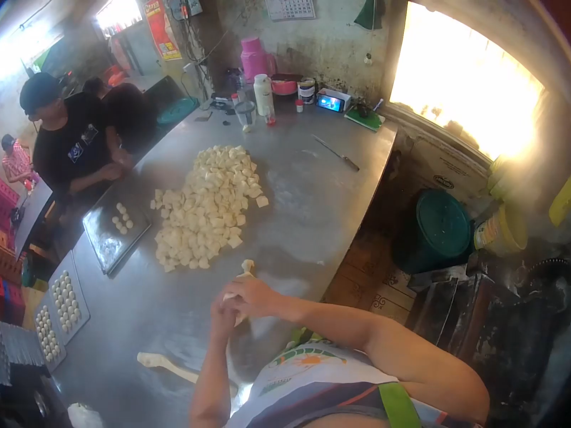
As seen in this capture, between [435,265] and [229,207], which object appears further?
[435,265]

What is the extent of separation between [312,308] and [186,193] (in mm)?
621

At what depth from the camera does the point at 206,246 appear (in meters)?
0.733

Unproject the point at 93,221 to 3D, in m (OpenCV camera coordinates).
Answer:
(-1.001, 0.034, 0.819)

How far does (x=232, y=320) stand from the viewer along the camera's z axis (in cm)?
47.5

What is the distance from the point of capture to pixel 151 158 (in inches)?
39.91

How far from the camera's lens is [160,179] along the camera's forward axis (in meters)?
0.933

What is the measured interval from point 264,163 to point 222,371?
81.8cm

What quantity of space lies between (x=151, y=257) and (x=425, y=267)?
1588 millimetres

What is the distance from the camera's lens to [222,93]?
1282 millimetres

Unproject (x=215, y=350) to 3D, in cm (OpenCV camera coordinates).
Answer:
(-16.5, 33.0, 43.4)

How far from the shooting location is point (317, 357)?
13.32 inches

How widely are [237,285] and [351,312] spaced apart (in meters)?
0.263

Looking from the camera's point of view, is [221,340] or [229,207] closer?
[221,340]

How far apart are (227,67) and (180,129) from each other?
557mm

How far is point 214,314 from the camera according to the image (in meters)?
0.470

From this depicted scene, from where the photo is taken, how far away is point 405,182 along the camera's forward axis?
3.996 ft

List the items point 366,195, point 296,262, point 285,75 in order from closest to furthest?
point 296,262
point 366,195
point 285,75

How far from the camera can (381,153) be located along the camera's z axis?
962mm

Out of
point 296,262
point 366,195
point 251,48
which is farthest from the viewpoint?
point 251,48

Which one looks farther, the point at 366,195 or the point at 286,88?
the point at 286,88

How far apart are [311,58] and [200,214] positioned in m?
1.040

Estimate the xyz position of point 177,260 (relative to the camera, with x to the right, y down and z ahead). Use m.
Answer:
(-0.403, 0.176, 0.740)
